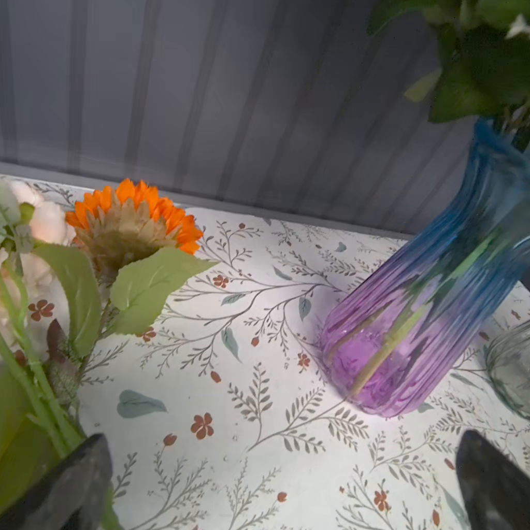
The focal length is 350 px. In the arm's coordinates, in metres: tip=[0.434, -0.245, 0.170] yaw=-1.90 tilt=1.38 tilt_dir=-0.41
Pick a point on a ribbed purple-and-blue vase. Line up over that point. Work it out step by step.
Ribbed purple-and-blue vase: at (429, 307)
Where the gripper would land: below the image
Offset right in the image ≈ 0.137 m
Offset up in the image ≈ 0.134 m
Image right, in the arm's axes = (cos(yaw), sin(yaw)) = (cos(-1.90), sin(-1.90)) = (-0.323, -0.946)
Image up, in the arm's axes = (-sin(yaw), cos(yaw)) = (0.946, -0.323)
Move = offset right * image right + offset up * image up = 0.137 * (-0.323, -0.946) + 0.134 * (0.946, -0.323) = (0.083, -0.173) m
New position = tip + move = (0.434, -0.245) + (0.083, -0.173) = (0.517, -0.418) m
Distance to move = sqrt(0.083^2 + (-0.173)^2) = 0.192 m
Lined up already (within 0.02 m)? 0.192 >= 0.02, so no
